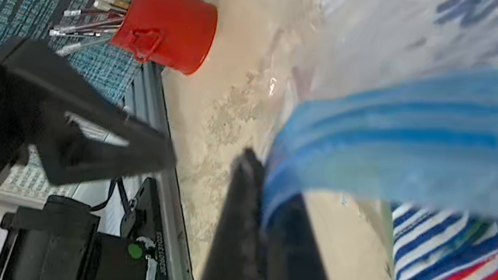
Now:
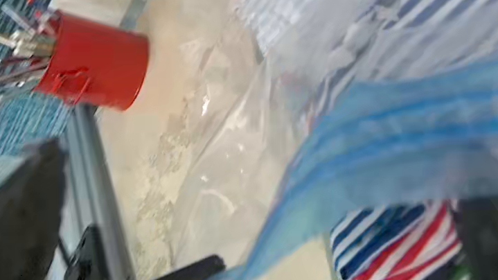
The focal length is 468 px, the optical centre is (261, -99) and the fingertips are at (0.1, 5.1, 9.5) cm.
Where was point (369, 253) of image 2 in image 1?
[436, 273]
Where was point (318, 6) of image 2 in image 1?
[398, 1]
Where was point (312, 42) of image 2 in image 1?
[388, 38]
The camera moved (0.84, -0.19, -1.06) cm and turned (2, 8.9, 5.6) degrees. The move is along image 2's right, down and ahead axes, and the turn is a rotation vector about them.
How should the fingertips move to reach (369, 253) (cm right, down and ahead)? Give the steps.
Same point in image 1: (436, 273)
Lens distortion: small, but non-square pixels can throw off triangulation
Estimated depth ≈ 22.9 cm
Right of the camera ≈ 5.3 cm
Down from the camera ≈ 16.1 cm
Offset = (right, down, depth) - fingertips = (5.3, 16.1, 22.9) - (0.1, 5.1, 9.5) = (5.2, 11.0, 13.4) cm
Between the fingers? no
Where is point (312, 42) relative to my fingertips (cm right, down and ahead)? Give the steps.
Same point in image 1: (388, 38)
Lens distortion: small, but non-square pixels can throw off triangulation
Estimated depth ≈ 30.2 cm
Right of the camera ≈ 3.3 cm
Down from the camera ≈ 8.5 cm
Offset = (right, down, depth) - fingertips = (3.3, 8.5, 30.2) - (0.1, 5.1, 9.5) = (3.2, 3.4, 20.7) cm
Between the fingers? no
